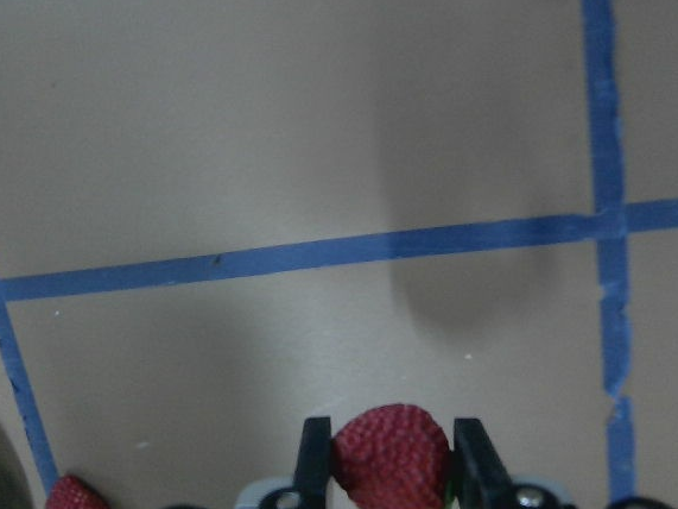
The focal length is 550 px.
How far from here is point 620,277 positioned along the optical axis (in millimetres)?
180

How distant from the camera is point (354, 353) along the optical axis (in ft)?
0.669

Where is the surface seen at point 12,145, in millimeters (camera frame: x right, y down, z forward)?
(-122, -41, 209)

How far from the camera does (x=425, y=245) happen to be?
189 millimetres

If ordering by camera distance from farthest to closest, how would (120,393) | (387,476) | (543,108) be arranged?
(120,393), (543,108), (387,476)

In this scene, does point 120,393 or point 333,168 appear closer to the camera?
point 333,168

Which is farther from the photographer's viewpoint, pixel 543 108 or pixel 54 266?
pixel 54 266

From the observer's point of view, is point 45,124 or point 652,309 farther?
point 45,124

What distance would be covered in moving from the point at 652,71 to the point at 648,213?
43mm

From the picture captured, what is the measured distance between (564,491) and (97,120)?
218mm

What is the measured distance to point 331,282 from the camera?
199mm

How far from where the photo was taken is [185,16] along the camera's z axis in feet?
0.605

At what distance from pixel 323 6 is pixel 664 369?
166 millimetres

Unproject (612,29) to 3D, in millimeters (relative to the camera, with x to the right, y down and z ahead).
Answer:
(82, -67, 163)

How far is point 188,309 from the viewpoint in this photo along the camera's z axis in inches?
8.35

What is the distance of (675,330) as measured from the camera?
0.182 meters

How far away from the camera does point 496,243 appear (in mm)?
185

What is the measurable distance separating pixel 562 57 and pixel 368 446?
12.8 centimetres

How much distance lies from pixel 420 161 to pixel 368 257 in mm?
38

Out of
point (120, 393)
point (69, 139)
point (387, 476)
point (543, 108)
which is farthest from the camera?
point (120, 393)

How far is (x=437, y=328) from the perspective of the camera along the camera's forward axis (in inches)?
7.71

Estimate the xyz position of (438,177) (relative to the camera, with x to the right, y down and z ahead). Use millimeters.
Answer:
(33, -25, 183)

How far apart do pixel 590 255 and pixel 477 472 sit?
0.293 ft
